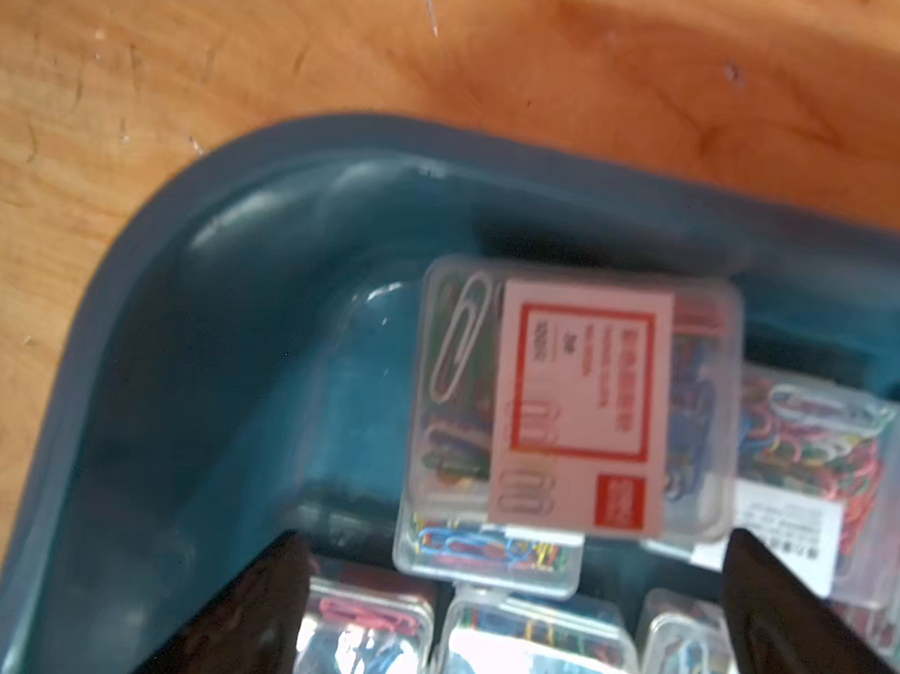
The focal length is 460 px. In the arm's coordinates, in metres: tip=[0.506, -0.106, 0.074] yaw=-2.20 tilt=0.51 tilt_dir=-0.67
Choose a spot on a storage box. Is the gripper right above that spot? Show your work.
Storage box: pixel (188, 337)
Spot straight below the gripper: (508, 467)
Offset right in the image ≈ -0.063 m
Offset up in the image ≈ 0.043 m
Image right, in the arm's axes = (cos(yaw), sin(yaw)) = (cos(-2.20), sin(-2.20)) = (-0.589, -0.808)
Image up, in the arm's axes = (-sin(yaw), cos(yaw)) = (0.808, -0.589)
Move = offset right · image right + offset up · image up = -0.063 · (-0.589, -0.808) + 0.043 · (0.808, -0.589) = (0.072, 0.026) m
New position = tip + move = (0.506, -0.106) + (0.072, 0.026) = (0.578, -0.080) m
Length of the move = √(0.072² + 0.026²) = 0.077 m
Lined up (within 0.02 m)? 0.077 ≥ 0.02, so no
